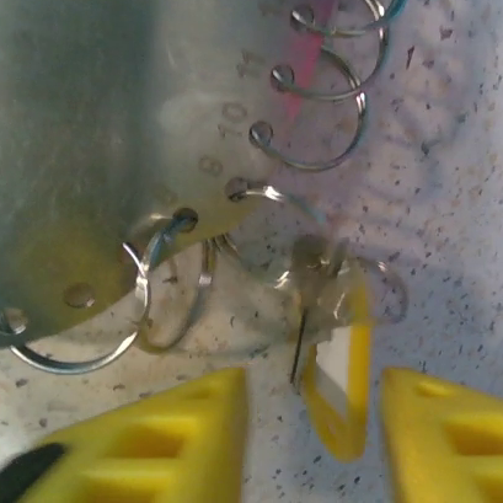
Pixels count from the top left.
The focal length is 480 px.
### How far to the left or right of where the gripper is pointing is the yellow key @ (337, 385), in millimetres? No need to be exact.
5 millimetres to the right

